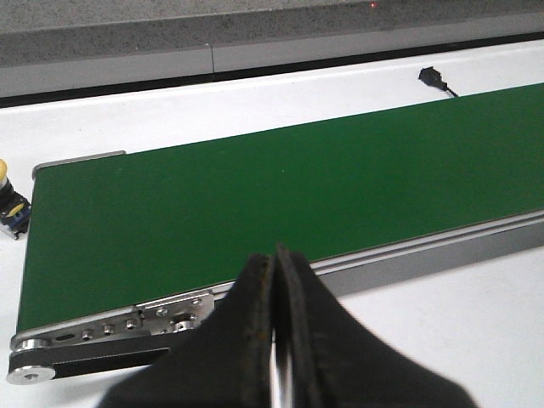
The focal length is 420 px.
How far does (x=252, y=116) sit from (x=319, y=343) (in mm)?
464

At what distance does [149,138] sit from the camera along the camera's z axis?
1.611ft

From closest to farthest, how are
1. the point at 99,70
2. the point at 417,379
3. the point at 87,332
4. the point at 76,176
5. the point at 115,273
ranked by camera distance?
1. the point at 417,379
2. the point at 87,332
3. the point at 115,273
4. the point at 76,176
5. the point at 99,70

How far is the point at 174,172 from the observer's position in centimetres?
36.8

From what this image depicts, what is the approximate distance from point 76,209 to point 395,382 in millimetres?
331

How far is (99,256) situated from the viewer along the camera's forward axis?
31.2cm

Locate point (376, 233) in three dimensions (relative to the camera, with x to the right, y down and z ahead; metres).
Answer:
(0.082, 0.038, 0.329)

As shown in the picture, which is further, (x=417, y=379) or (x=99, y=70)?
(x=99, y=70)

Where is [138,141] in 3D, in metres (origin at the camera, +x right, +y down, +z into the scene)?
(-0.157, -0.051, 0.488)

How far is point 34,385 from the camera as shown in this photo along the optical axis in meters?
0.316

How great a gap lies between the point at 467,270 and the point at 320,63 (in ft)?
1.120

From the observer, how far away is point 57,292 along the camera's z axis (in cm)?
29.3

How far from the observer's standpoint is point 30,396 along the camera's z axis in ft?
1.020

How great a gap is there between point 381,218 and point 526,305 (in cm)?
15.5

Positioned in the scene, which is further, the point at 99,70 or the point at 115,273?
the point at 99,70

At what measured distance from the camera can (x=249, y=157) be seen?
38.0cm

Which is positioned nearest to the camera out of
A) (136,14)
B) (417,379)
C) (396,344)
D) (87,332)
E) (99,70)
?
(417,379)

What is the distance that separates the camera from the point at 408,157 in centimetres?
38.3

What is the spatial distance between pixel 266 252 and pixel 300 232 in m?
0.033

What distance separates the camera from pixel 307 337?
0.074 meters

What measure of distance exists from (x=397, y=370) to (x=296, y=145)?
33.4 cm

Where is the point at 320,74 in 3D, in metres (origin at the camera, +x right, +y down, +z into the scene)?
(0.067, -0.154, 0.579)

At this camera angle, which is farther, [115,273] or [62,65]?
[62,65]
